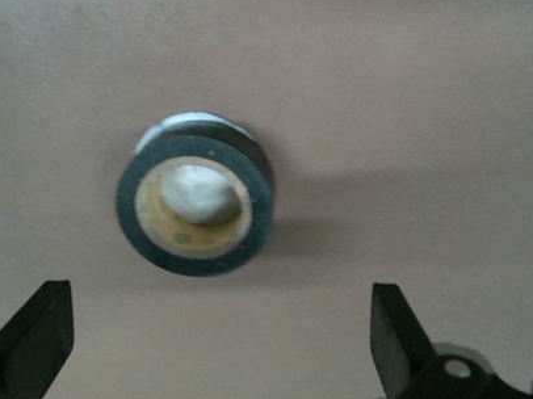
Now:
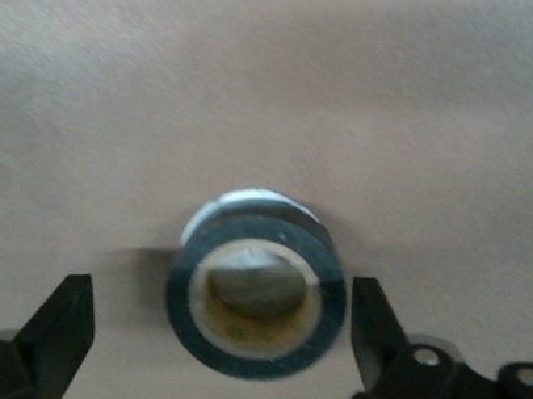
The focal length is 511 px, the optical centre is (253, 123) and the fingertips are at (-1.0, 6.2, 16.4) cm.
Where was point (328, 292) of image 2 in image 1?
[257, 200]
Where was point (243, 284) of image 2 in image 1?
[190, 196]
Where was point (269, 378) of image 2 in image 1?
[211, 274]
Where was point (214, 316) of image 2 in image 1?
[162, 225]
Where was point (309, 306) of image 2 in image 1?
[242, 213]
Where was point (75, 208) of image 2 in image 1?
[36, 135]
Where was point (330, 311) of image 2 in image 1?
[258, 216]
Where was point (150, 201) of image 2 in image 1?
[101, 127]
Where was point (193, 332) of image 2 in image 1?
[143, 238]
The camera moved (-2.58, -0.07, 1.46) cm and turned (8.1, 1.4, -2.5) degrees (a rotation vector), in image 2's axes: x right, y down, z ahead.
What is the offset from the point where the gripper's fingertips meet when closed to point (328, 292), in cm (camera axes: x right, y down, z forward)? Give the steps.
Same point in image 1: (257, 200)
Lens distortion: small
Without the rotation = (257, 200) rotated by (-8.1, -1.4, 2.5) degrees = (239, 276)
Parallax in x = 239 − 328 = -89 px
Pixels from centre = 239 − 253 = -14 px
Depth = (focal length × move right − pixels from centre × move ahead) ÷ parallax = (511 × (-2.58) − (-14) × 1.46) ÷ (-89) = (-1318.38 − (-20.44)) ÷ (-89) = -1297.94 ÷ (-89) = 14.6 cm
Right of the camera = (x − centre x) × depth ÷ focal length = (328 − 253) × 14.6 ÷ 511 = 2.1 cm
Down from the camera = (y − centre y) × depth ÷ focal length = (292 − 123) × 14.6 ÷ 511 = 4.8 cm
Offset = (right, down, depth) − fingertips = (2.1, 4.8, 14.6) − (-1.0, 6.2, 16.4) = (3.1, -1.4, -1.8) cm
Between the fingers? maybe
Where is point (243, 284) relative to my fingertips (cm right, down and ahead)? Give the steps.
Same point in image 1: (190, 196)
Lens distortion: small
Without the rotation = (190, 196) rotated by (-8.1, -1.4, 2.5) degrees = (170, 269)
Parallax in x = 170 − 243 = -73 px
Pixels from centre = 170 − 253 = -83 px
Depth = (focal length × move right − pixels from centre × move ahead) ÷ parallax = (511 × (-2.58) − (-83) × 1.46) ÷ (-73) = (-1318.38 − (-121.18)) ÷ (-73) = -1197.2 ÷ (-73) = 16.4 cm
Right of the camera = (x − centre x) × depth ÷ focal length = (243 − 253) × 16.4 ÷ 511 = -0.3 cm
Down from the camera = (y − centre y) × depth ÷ focal length = (284 − 123) × 16.4 ÷ 511 = 5.2 cm
Offset = (right, down, depth) − fingertips = (-0.3, 5.2, 16.4) − (-1.0, 6.2, 16.4) = (0.7, -1.0, 0.0) cm
Between the fingers? maybe
